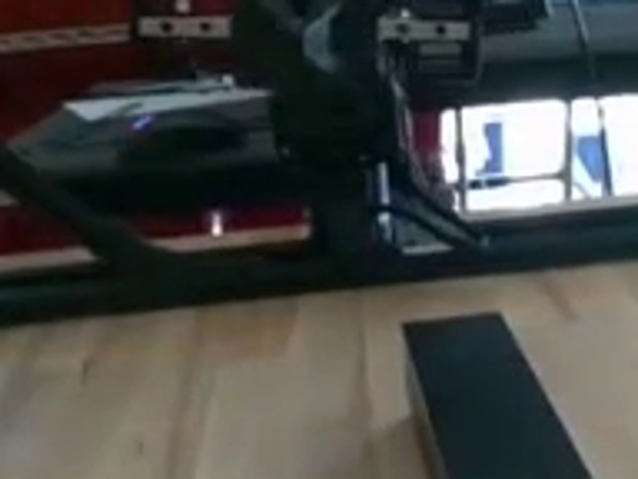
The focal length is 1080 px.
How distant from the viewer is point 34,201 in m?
0.734

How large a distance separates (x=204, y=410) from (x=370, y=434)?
0.102 meters

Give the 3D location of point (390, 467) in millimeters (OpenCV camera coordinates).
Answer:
(33, 106, 490)

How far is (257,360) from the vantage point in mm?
643

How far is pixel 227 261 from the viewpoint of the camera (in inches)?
29.81

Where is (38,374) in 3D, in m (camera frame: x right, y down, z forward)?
(-0.168, 0.083, 0.662)

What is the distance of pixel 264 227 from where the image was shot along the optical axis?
870 millimetres

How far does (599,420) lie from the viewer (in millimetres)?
510

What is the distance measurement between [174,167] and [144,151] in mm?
64

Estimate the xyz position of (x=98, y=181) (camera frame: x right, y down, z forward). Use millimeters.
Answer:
(-187, -47, 961)

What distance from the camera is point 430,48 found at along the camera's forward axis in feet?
1.927

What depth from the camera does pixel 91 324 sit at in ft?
2.426

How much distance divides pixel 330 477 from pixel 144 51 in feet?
0.849

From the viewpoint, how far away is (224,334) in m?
0.695

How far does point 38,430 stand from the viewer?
1.914 feet
